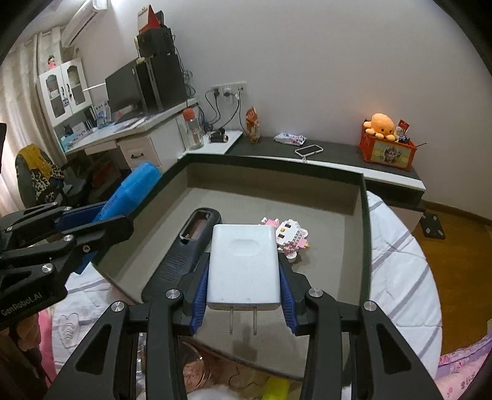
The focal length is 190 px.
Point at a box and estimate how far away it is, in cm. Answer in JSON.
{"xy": [364, 233], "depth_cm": 15.8}
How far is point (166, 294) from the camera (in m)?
0.078
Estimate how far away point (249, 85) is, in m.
0.990
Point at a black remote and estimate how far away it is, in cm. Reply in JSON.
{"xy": [184, 255], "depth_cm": 20.4}
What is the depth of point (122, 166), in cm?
196.8
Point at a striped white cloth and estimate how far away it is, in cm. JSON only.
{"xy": [399, 271], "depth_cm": 15.6}
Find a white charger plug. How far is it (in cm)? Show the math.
Pixel: (244, 262)
Edge pixels: (207, 279), (279, 280)
Span in pixels = sqrt((279 - 207)**2 + (280 - 279)**2) = 72 px
Physical span ~ 3.8 cm
Distance = focal length * physical span / span in pixels = 190 * 3.8 / 72 = 10.0 cm
